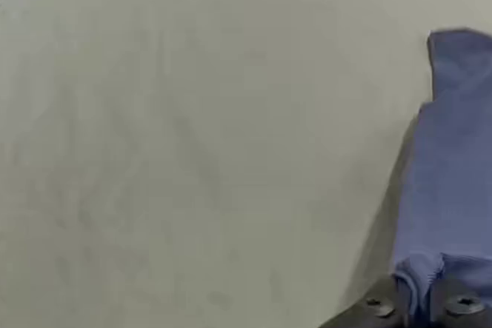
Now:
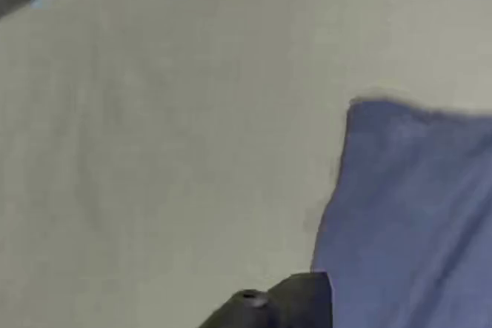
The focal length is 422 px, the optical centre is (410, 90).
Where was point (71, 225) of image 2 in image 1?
[155, 141]
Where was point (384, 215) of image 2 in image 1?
[473, 131]
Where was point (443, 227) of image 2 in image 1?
out of view
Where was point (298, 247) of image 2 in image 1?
[397, 157]
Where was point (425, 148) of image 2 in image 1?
out of view
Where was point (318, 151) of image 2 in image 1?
[402, 75]
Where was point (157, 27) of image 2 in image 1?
out of view
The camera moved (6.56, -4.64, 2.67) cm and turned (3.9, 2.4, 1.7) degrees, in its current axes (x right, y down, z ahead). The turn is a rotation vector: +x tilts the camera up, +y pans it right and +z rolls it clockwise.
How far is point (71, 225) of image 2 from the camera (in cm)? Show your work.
Same point in image 1: (155, 141)
Lens distortion: too large to triangulate
Estimated depth ≈ 27.7 cm
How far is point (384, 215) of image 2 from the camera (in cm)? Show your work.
Same point in image 1: (473, 131)
Lens distortion: small
Without the rotation = (473, 131) rotated by (-3.9, -2.4, -1.7) degrees = (457, 158)
Shift in x = 457 - 384 = 73 px
Pixels from centre = 457 - 410 = 47 px
Depth = (focal length × move right - pixels from centre × move ahead) / shift = (422 × 6.56 - 47 × 2.67) / 73 = (2768.32 - 125.49) / 73 = 2642.83 / 73 = 36.2 cm
